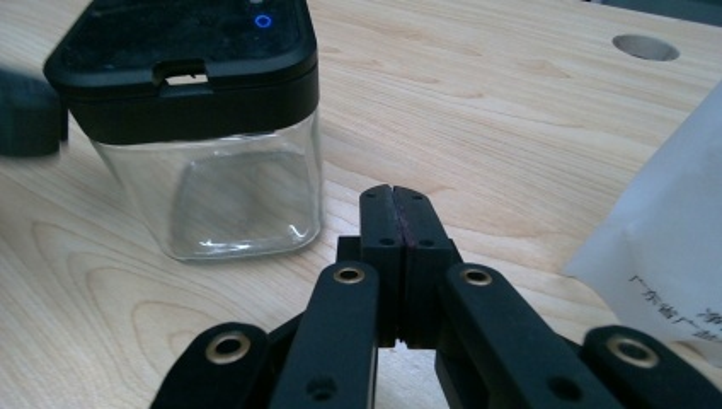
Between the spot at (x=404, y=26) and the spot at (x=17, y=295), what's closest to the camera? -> The spot at (x=17, y=295)
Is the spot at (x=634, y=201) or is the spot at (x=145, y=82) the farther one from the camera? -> The spot at (x=634, y=201)
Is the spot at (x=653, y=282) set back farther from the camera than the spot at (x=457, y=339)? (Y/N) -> Y
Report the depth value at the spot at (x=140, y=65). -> 9.4 cm
